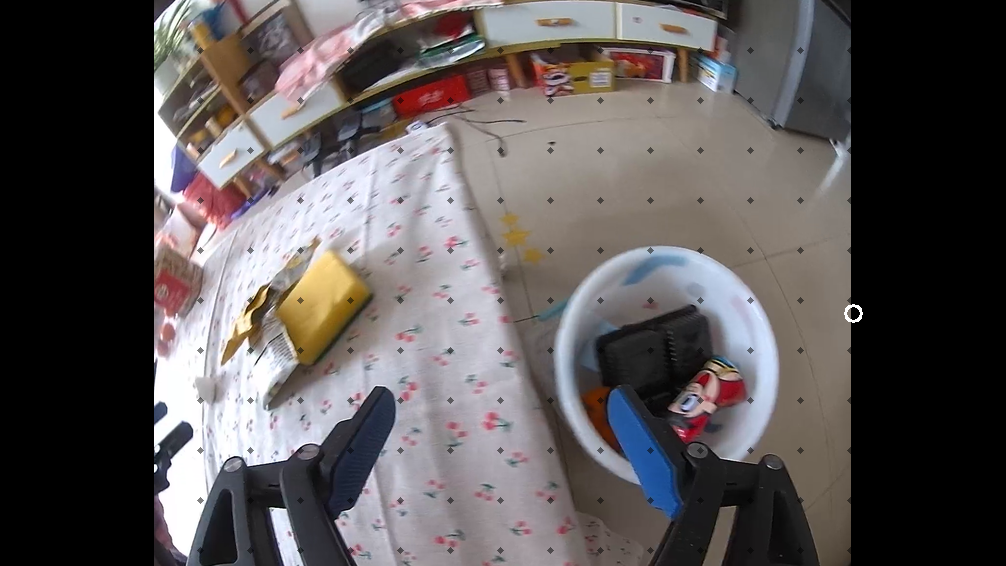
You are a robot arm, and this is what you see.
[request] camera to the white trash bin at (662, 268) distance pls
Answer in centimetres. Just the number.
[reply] 23.8
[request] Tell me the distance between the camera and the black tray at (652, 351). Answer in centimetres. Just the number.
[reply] 22.7
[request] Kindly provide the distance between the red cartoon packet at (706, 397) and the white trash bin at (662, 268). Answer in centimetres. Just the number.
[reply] 11.7
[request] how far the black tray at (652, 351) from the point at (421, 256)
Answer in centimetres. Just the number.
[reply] 21.6
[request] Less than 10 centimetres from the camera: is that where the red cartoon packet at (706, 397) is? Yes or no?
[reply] no
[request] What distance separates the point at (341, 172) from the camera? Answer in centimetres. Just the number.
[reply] 35.3
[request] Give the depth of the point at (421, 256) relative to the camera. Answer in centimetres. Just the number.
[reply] 25.8
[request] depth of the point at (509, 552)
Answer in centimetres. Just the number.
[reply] 13.4
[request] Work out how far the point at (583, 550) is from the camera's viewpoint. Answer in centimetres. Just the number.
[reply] 13.4
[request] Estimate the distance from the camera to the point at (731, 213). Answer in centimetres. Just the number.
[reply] 59.8
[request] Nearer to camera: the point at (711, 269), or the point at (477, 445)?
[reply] point at (477, 445)
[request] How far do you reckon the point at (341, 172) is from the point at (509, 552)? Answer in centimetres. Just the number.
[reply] 45.2
